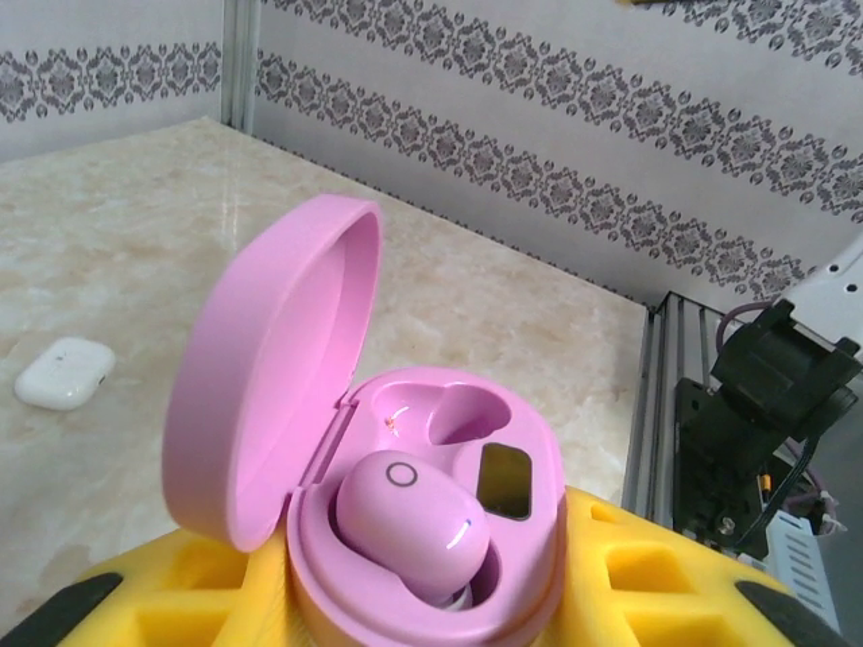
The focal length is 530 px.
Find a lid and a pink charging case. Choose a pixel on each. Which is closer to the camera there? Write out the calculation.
Lid: pixel (229, 427), depth ≈ 5.1 cm
Pink charging case: pixel (267, 427), depth ≈ 7.7 cm
Comparison: 5.1 < 7.7
Closer: lid
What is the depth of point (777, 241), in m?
0.655
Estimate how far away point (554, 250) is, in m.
0.773
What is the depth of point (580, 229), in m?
0.746
